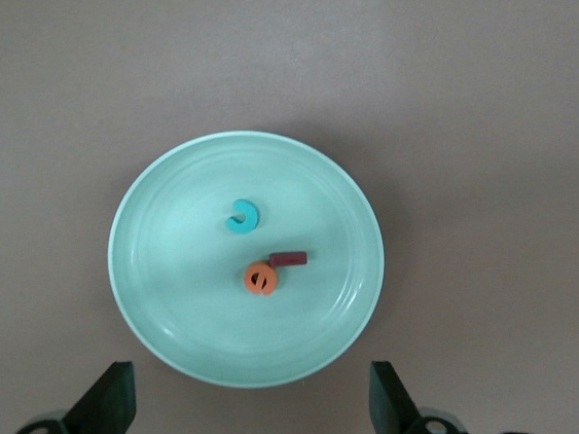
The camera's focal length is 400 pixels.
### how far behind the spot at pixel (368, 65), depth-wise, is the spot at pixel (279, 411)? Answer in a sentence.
Subtracting the depth of the spot at pixel (368, 65) from that of the spot at pixel (279, 411) gives 0.07 m.

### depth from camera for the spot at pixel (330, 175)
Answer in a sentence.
From the look of it, the spot at pixel (330, 175) is 0.27 m from the camera.

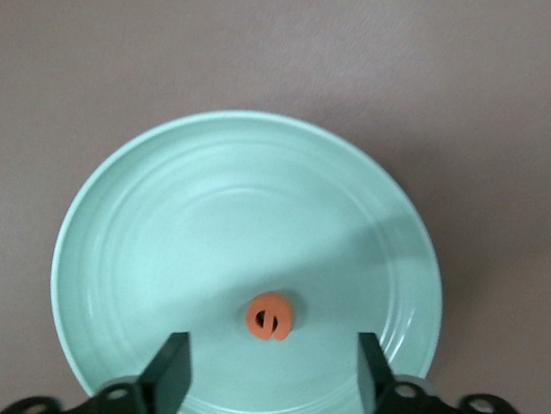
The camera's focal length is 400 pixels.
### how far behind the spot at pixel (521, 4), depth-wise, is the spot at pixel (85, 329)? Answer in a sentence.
Subtracting the depth of the spot at pixel (521, 4) from that of the spot at pixel (85, 329) gives 0.04 m.

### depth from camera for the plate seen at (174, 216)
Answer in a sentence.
From the look of it, the plate seen at (174, 216) is 0.21 m from the camera.

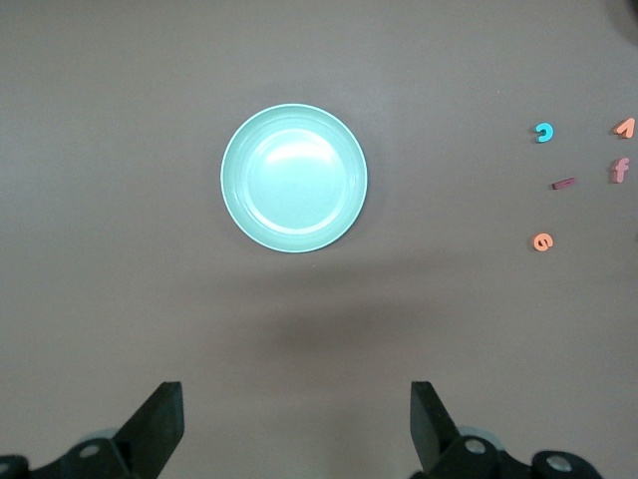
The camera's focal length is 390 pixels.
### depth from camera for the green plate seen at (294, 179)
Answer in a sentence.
From the look of it, the green plate seen at (294, 179) is 0.53 m from the camera.

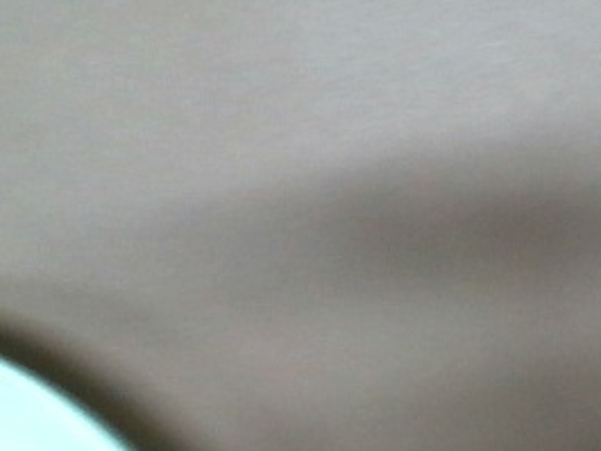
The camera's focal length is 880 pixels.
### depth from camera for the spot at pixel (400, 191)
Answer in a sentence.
From the look of it, the spot at pixel (400, 191) is 0.21 m from the camera.

